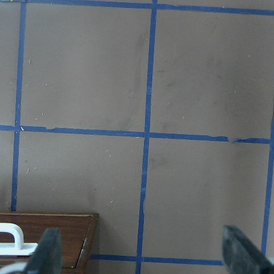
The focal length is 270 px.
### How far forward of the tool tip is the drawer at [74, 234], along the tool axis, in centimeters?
About 24.1 centimeters.

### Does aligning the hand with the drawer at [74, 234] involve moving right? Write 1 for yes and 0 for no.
0

